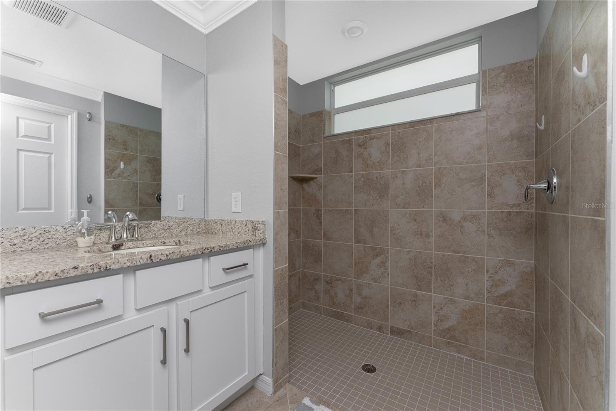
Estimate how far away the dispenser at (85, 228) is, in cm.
108.5
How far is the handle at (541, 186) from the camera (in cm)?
124.0
